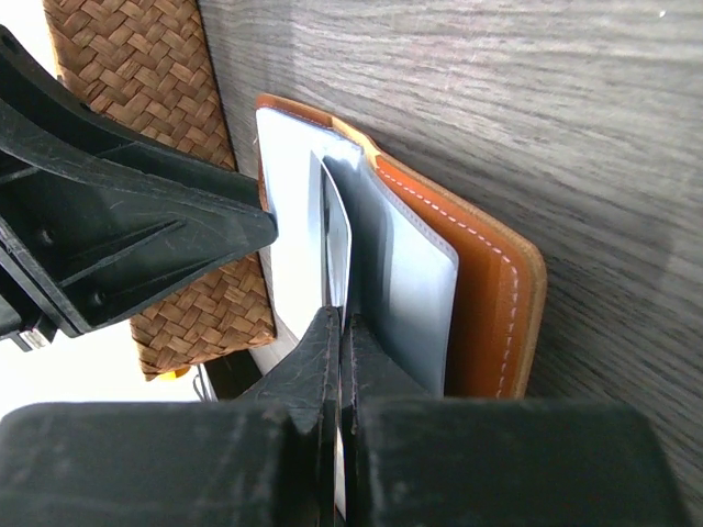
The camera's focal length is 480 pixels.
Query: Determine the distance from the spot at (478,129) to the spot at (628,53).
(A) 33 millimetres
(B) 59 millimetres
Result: (A)
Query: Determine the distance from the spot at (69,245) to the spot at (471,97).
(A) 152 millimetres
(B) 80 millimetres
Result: (A)
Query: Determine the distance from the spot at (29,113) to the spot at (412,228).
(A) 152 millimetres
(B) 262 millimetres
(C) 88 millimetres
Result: (A)
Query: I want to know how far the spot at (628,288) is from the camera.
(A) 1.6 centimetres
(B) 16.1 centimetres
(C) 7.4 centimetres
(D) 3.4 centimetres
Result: (C)
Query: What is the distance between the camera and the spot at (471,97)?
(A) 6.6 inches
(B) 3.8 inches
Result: (B)
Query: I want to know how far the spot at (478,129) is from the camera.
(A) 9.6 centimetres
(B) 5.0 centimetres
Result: (A)
